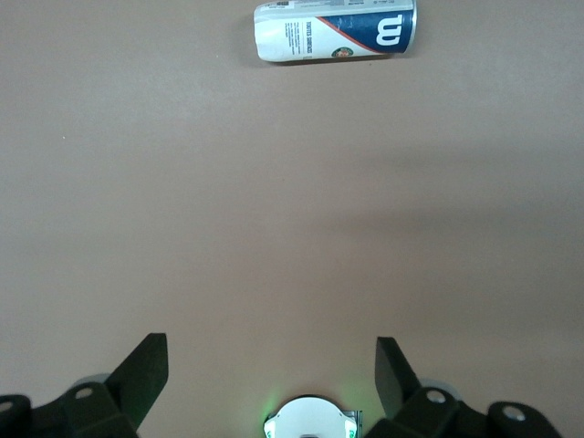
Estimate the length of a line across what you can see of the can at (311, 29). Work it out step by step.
Real span ≈ 20.9 cm
Endpoints: (254, 33), (415, 22)
Span in the image = √((415 - 254)² + (33 - 22)²) = 161 px
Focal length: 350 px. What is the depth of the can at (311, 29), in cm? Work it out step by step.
Distance from the camera = focal length · real span / span in the image = 350 · 20.9 / 161 = 45.4 cm
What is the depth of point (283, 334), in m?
0.676
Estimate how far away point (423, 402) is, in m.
0.095
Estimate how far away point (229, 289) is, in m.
0.649
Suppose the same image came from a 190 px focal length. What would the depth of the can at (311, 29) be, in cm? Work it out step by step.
Distance from the camera = focal length · real span / span in the image = 190 · 20.9 / 161 = 24.7 cm
